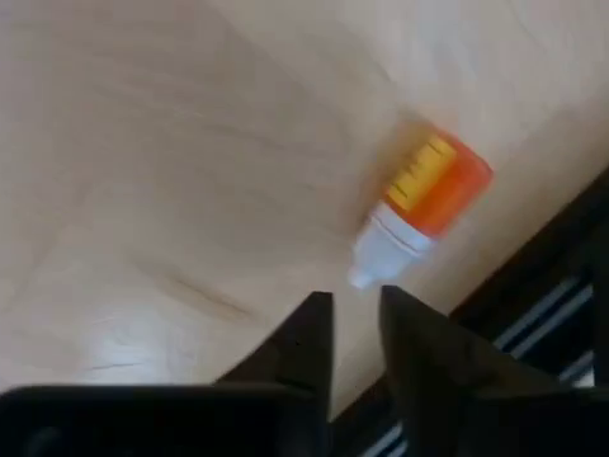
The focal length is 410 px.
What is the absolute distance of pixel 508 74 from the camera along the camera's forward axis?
108 millimetres

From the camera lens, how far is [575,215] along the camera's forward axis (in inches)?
5.05

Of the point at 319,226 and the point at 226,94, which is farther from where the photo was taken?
the point at 319,226

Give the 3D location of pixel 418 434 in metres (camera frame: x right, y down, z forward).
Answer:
(0.022, 0.040, 0.078)

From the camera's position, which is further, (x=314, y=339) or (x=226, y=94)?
(x=226, y=94)

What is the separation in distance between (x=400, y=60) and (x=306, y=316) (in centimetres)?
6.5

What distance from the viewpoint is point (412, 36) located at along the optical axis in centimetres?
9.7

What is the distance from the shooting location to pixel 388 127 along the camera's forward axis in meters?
0.11

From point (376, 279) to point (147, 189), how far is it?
0.07 m

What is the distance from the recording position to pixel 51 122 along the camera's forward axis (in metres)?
0.09

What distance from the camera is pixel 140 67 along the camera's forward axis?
0.09 metres

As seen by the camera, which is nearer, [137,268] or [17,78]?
[17,78]

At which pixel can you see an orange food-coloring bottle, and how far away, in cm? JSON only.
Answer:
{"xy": [424, 201], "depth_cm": 10.7}

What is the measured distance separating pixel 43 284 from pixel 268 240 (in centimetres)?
5.9

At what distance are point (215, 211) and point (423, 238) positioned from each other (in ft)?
0.18

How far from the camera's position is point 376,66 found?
0.10 metres

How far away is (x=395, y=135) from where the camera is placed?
109mm

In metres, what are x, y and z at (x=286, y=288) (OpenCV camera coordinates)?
(-0.006, 0.019, 0.127)
